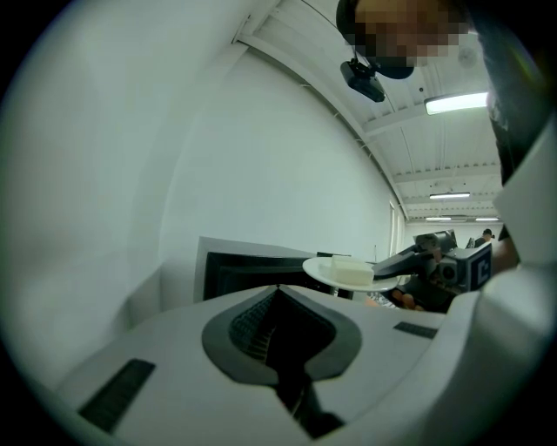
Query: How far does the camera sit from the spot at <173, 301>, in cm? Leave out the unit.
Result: 48.2
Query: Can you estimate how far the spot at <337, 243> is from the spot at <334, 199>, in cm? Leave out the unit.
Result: 44.6
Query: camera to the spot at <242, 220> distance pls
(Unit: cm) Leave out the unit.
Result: 70.7
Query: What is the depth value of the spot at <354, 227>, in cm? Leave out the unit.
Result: 148.2
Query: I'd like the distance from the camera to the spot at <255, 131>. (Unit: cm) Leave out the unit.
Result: 74.9
